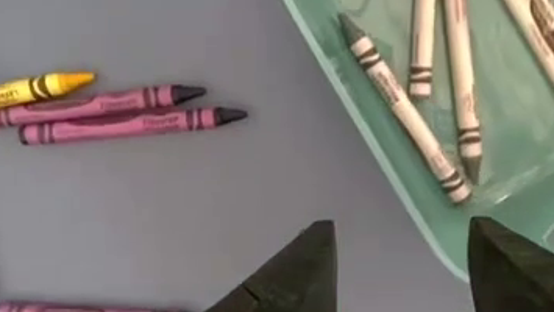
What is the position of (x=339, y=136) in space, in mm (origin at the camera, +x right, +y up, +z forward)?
(27, 8, 214)

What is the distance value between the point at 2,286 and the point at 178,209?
0.280ft

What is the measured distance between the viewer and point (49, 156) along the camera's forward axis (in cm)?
23.1

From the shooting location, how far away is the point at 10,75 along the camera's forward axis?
22.9 centimetres

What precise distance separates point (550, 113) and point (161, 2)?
0.165 m

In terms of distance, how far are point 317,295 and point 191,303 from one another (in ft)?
0.521

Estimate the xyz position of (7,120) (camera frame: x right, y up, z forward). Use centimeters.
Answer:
(-10.7, 1.4, 22.3)

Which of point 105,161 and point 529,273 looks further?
point 105,161

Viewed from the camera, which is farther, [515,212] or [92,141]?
[92,141]

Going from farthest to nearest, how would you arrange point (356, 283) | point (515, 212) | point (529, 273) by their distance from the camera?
point (356, 283) → point (515, 212) → point (529, 273)

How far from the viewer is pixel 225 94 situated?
0.716 feet

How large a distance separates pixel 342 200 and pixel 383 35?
0.231ft

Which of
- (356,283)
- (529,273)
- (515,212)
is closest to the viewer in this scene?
(529,273)

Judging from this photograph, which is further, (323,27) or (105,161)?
(105,161)

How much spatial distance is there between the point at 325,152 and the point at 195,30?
72 mm

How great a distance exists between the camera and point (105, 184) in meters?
0.230

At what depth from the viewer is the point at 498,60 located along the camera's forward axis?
20.0cm

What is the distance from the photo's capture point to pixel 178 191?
22.6 cm

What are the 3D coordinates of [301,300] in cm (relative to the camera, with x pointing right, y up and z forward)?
(0.4, -2.1, 7.4)

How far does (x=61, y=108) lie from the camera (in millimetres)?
220

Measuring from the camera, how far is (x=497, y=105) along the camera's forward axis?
0.664 feet

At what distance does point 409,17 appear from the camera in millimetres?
203
